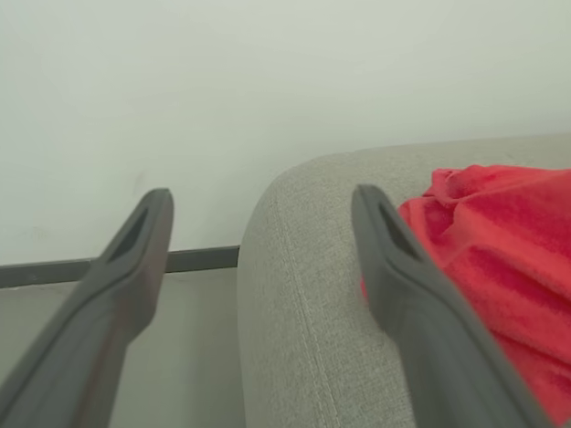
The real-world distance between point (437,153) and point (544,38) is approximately 38 centimetres.
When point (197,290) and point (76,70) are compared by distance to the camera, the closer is point (76,70).
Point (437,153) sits 44 centimetres from the camera.
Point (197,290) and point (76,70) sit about 41 centimetres from each other.
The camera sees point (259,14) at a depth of 59 centimetres.
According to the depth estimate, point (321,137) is 71 centimetres from the camera.
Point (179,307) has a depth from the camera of 76 centimetres.
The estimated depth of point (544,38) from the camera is 67 centimetres.
